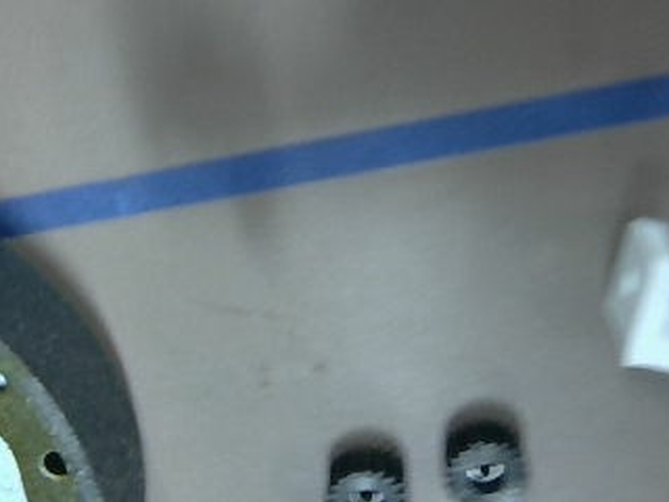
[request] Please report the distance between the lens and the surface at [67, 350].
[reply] Roughly 23.4 centimeters.
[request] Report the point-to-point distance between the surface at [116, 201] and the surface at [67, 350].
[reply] About 3.7 centimeters.
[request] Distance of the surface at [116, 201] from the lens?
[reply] Close to 23.3 centimeters.
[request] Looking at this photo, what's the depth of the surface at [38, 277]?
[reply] Close to 24.0 centimeters.
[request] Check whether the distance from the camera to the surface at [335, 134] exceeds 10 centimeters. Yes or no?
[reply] Yes.
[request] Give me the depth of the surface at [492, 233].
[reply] Approximately 23.2 centimeters.
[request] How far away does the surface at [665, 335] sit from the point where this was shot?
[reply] Its depth is about 21.5 centimeters.
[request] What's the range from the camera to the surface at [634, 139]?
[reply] 22.2 centimeters or so.
